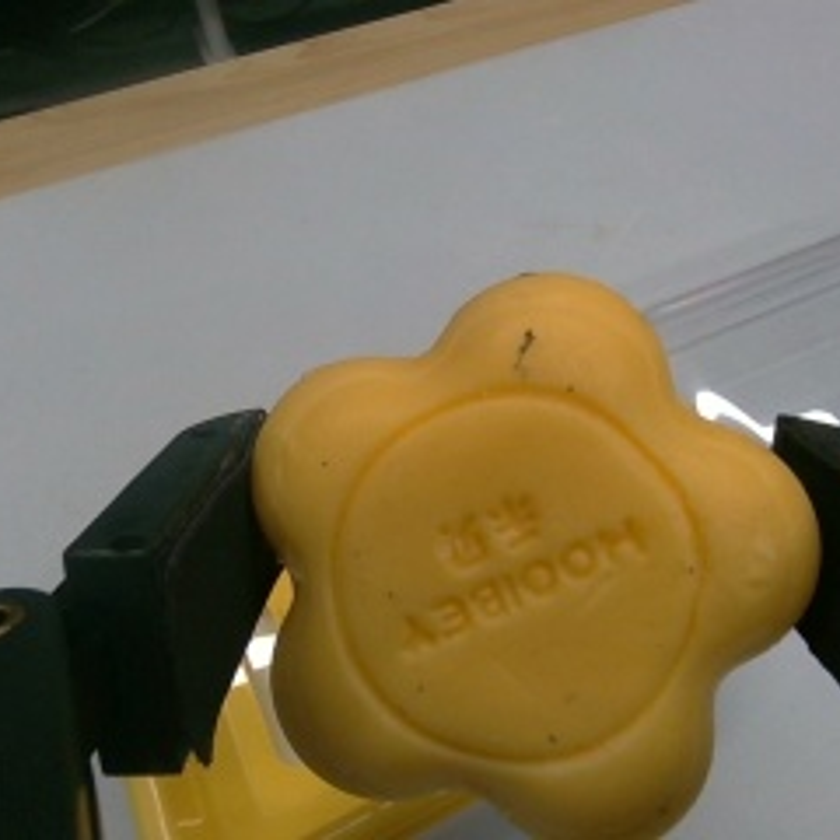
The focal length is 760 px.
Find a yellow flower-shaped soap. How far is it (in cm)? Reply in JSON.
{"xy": [544, 540], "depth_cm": 7.6}
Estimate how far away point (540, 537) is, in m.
0.076
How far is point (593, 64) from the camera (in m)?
0.347
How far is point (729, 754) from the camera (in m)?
0.177
